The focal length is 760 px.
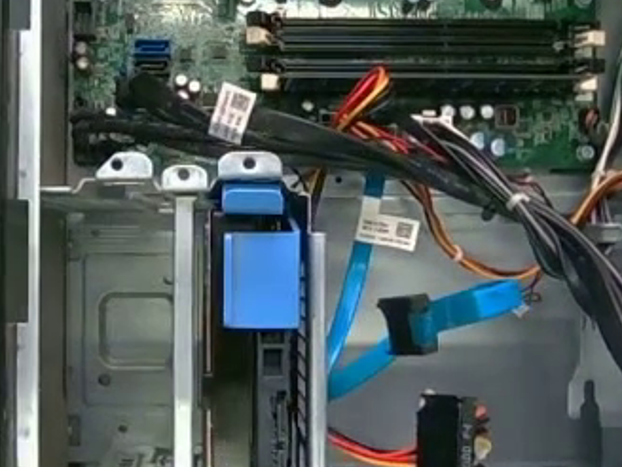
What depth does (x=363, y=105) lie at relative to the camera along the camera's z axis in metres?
0.285

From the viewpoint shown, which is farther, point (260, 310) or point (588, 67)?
point (588, 67)

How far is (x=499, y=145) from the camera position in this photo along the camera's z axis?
350 mm

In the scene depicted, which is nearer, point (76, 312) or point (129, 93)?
point (129, 93)

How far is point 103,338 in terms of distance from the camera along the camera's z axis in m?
0.349

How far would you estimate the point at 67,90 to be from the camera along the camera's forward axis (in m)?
0.333

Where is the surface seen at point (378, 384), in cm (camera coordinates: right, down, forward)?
(3.1, 7.2, 36.9)

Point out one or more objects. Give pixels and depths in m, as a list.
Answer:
- disk (262, 281): 0.205 m

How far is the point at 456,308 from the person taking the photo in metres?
0.190

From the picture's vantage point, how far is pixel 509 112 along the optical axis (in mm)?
354

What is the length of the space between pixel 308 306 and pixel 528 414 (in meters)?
0.203

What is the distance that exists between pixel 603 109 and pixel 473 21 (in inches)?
3.02

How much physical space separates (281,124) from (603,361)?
16.3cm

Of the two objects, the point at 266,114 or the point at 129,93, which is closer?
the point at 266,114

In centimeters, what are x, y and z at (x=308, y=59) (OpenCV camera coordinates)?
(-0.2, -7.7, 33.7)

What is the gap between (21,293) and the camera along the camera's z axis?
7.35 inches

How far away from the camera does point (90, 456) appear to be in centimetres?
34.6

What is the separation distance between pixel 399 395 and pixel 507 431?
0.181 feet
